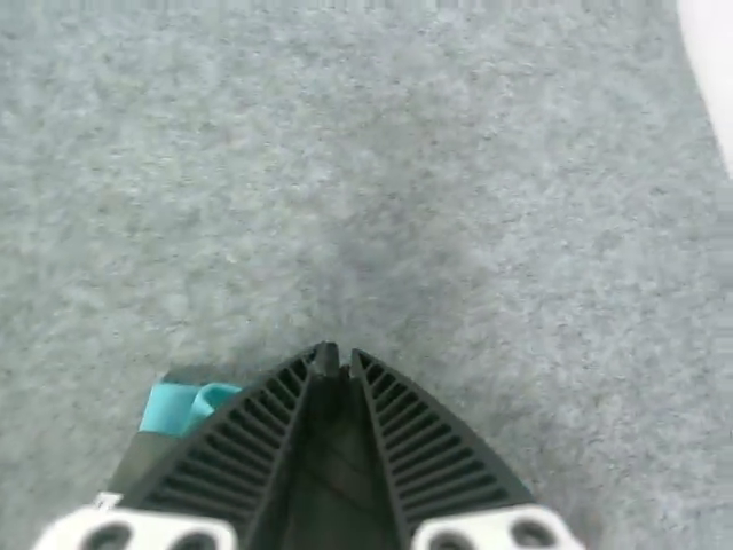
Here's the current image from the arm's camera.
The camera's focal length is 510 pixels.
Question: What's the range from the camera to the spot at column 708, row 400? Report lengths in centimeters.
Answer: 26.0 centimeters.

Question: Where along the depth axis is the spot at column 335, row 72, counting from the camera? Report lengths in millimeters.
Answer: 241 millimeters.

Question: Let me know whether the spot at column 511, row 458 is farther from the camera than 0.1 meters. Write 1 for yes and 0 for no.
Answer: 1

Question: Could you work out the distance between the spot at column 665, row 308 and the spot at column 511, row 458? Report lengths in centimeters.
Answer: 12.0 centimeters.

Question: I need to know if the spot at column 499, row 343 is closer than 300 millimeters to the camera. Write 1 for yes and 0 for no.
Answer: 1

